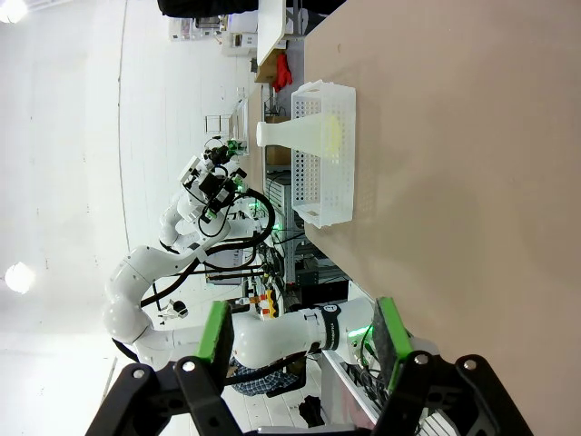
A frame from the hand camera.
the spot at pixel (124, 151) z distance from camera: 395 cm
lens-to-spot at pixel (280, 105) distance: 435 cm
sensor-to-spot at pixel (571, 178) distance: 21 cm
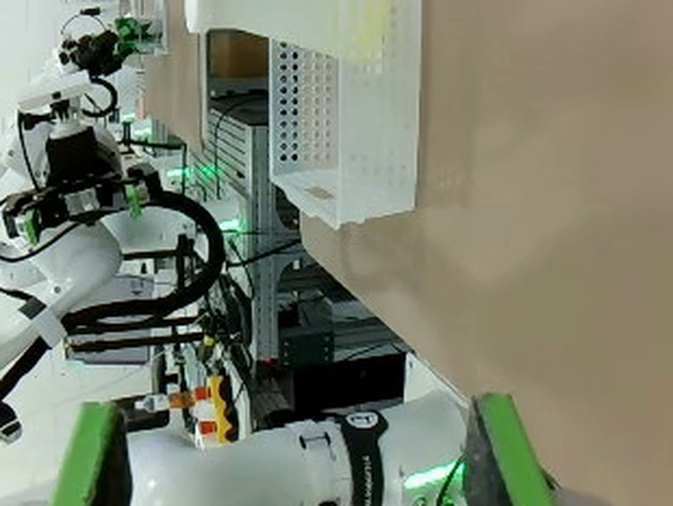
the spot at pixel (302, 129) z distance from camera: 82 cm
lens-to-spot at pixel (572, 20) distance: 44 cm
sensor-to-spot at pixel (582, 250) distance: 46 cm
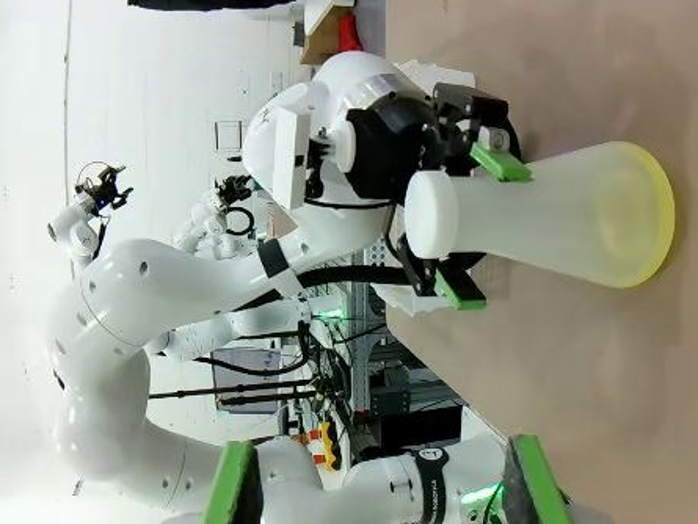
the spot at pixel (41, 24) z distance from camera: 380 cm
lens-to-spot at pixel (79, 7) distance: 386 cm
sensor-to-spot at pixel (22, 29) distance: 377 cm
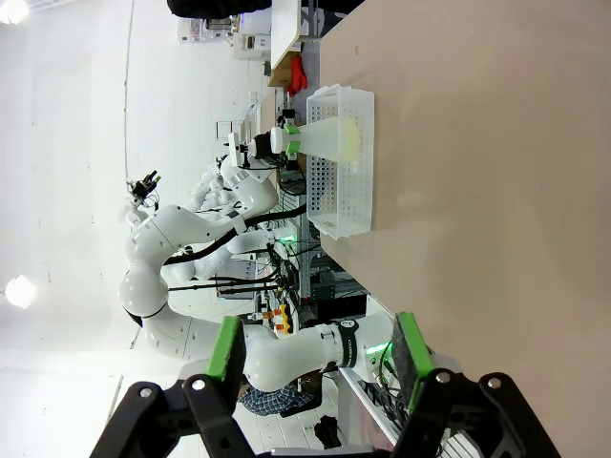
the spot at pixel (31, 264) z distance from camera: 378 cm
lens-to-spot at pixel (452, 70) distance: 38 cm
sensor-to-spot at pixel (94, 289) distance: 412 cm
